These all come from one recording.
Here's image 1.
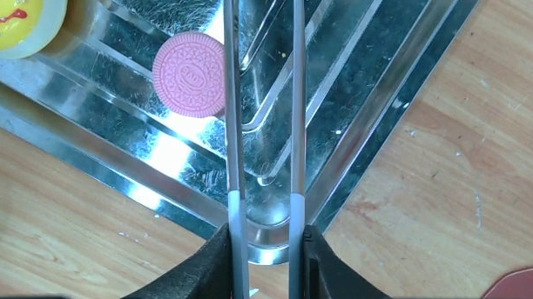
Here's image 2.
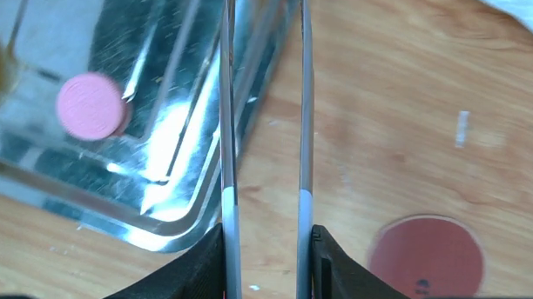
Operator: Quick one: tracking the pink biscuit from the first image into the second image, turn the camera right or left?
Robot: left
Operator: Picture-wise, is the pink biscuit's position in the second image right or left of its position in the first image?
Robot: left
